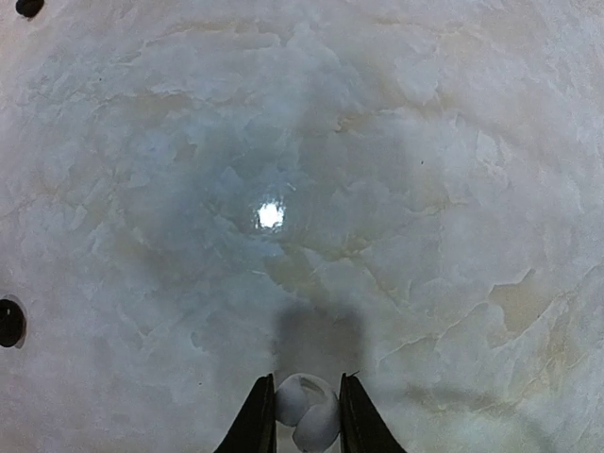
[request] Say how far point x=358, y=350 is from point x=416, y=394. Answer in inches.
[reply] about 1.4 inches
[request] farther from camera: point x=358, y=350 or point x=334, y=41?
[reply] point x=334, y=41
[request] Length of the straight line joining point x=60, y=91 and point x=541, y=275? Answer in inches.
[reply] about 11.2 inches
[request] How far from the camera would you say point x=60, y=91 is? Answer in inches.
[reply] about 5.5 inches
[request] How far from the camera would you say point x=340, y=262 is? Answer in inches.
[reply] about 5.1 inches
